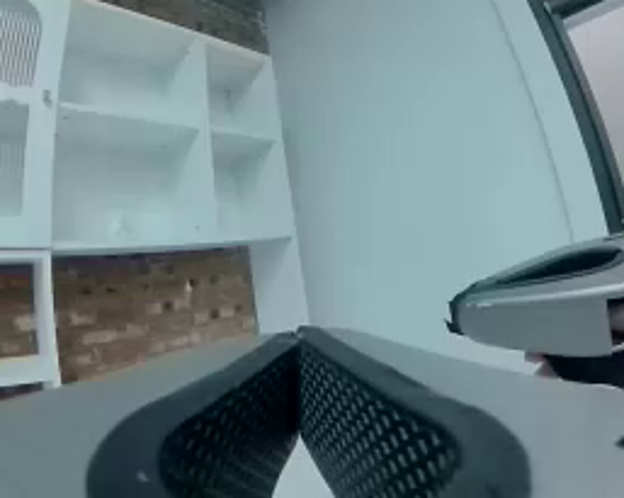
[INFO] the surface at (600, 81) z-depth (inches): 39.0
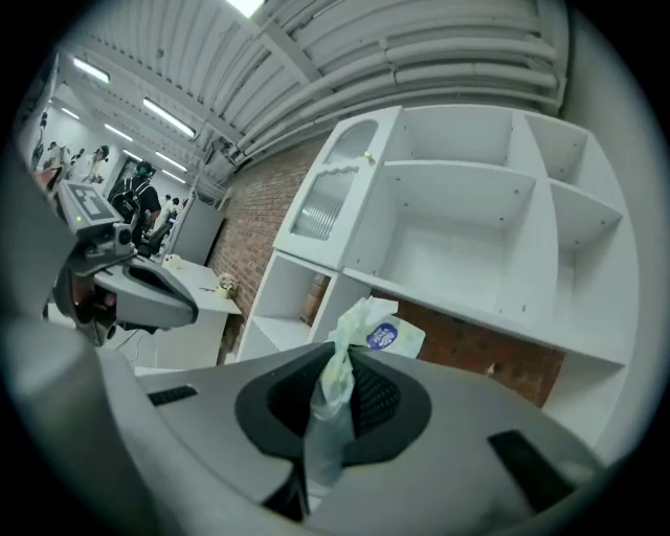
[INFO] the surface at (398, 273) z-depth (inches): 20.7
